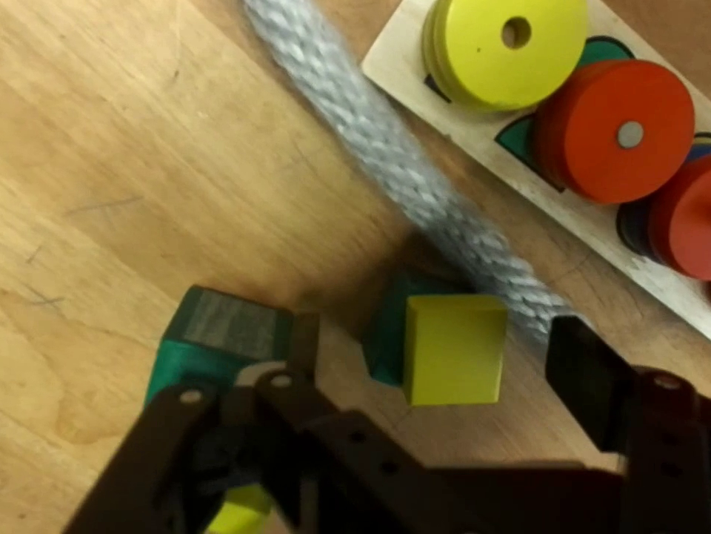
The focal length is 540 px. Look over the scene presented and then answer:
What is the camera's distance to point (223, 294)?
180 mm

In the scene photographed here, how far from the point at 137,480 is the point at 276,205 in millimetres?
102

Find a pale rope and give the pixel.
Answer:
(394,163)

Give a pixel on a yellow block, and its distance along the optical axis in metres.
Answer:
[455, 351], 0.155 metres

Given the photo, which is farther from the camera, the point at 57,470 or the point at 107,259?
the point at 57,470

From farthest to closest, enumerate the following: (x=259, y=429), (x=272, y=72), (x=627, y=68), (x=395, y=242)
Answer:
1. (x=395, y=242)
2. (x=272, y=72)
3. (x=627, y=68)
4. (x=259, y=429)

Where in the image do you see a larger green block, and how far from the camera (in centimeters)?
(183,363), 13.9 centimeters

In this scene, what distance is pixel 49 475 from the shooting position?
0.20m

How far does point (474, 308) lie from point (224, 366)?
2.74 inches

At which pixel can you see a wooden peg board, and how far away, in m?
[486,133], 0.161 m

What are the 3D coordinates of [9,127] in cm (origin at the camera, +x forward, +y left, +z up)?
(15.9, 10.3, 4.1)

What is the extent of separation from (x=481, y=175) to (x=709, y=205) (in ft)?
0.21

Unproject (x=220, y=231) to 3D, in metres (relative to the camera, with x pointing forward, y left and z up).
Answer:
(0.175, 0.044, 0.012)

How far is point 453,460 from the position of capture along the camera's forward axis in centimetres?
21.3

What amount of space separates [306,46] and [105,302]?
10.6 centimetres

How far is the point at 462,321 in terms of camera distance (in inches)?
5.99

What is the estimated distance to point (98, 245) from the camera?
0.568 ft

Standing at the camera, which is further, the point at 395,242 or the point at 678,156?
the point at 395,242

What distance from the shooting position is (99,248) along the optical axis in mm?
173

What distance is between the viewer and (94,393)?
0.625 ft

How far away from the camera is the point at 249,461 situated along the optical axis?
11.5 centimetres
